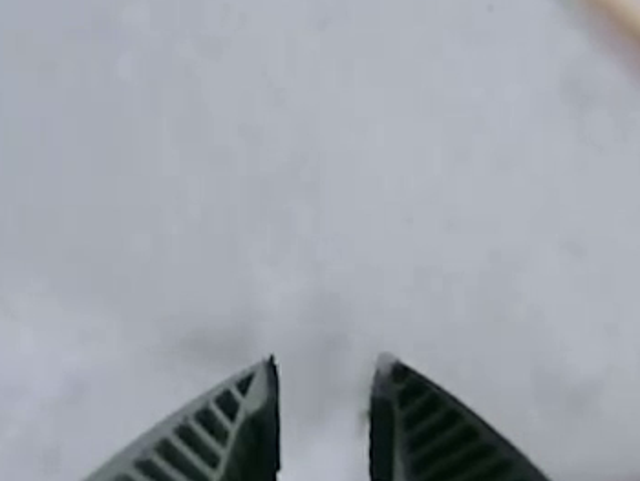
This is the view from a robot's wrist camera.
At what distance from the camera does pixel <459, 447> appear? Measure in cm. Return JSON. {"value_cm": 10.5}
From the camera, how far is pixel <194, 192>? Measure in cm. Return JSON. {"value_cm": 14.0}
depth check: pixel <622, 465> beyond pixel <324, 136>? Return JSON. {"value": true}
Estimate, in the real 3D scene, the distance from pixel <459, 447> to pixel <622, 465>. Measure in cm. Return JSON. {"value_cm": 7.0}
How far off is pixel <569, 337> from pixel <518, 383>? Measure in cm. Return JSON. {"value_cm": 1.2}
